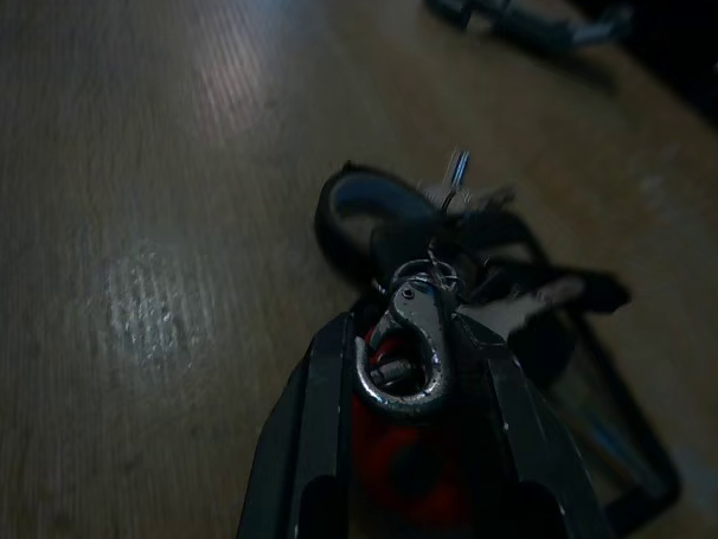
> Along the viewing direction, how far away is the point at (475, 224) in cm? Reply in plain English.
The range from the camera to the point at (475, 224) is 16.4 cm.
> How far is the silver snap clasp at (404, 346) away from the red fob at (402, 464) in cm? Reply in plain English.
Between the silver snap clasp at (404, 346) and the red fob at (402, 464), the distance is 2.6 cm.
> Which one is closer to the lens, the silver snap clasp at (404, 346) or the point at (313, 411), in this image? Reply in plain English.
In this photo, of the silver snap clasp at (404, 346) and the point at (313, 411), the one closer to the camera is the point at (313, 411).
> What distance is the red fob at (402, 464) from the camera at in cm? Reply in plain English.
The camera's distance to the red fob at (402, 464) comes out to 9.7 cm.
